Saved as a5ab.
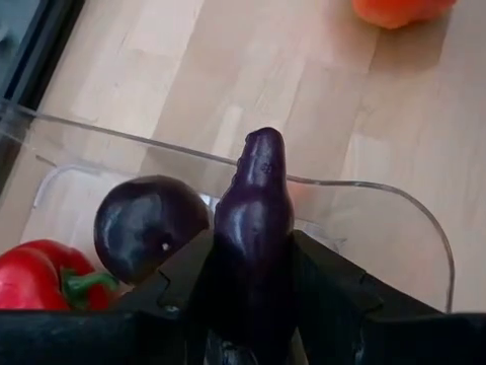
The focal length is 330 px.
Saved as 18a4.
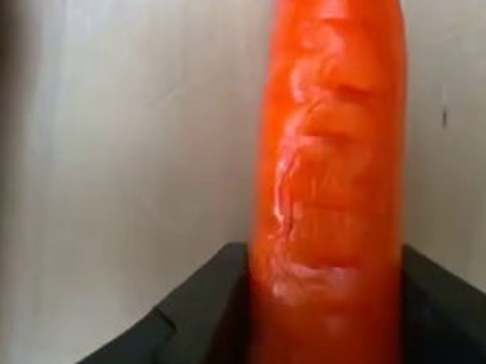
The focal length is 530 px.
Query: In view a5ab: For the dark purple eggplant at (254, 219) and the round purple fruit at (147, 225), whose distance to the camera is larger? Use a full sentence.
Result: Comparing the dark purple eggplant at (254, 219) with the round purple fruit at (147, 225), the object at greater depth is the round purple fruit.
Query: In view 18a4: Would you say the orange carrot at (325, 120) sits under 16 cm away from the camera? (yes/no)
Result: yes
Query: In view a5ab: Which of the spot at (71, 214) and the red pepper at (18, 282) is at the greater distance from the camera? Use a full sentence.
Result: Out of the spot at (71, 214) and the red pepper at (18, 282), the one further from the camera is the spot at (71, 214).
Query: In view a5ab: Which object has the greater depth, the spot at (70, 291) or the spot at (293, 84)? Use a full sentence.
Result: Given the spot at (70, 291) and the spot at (293, 84), the farther one from the lens is the spot at (293, 84).
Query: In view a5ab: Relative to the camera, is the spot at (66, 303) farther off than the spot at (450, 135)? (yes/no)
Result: no
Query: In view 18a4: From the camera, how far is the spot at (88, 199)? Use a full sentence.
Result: In camera coordinates, the spot at (88, 199) has a depth of 11.1 cm.
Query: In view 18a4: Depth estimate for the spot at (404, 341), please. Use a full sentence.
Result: The camera's distance to the spot at (404, 341) comes out to 8.7 cm.
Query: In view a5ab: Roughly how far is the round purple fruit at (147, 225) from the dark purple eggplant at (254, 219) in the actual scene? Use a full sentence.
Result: The straight-line distance between the round purple fruit at (147, 225) and the dark purple eggplant at (254, 219) is 10.0 cm.
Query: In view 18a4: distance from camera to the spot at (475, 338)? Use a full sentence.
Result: The distance from the camera to the spot at (475, 338) is 6.6 cm.
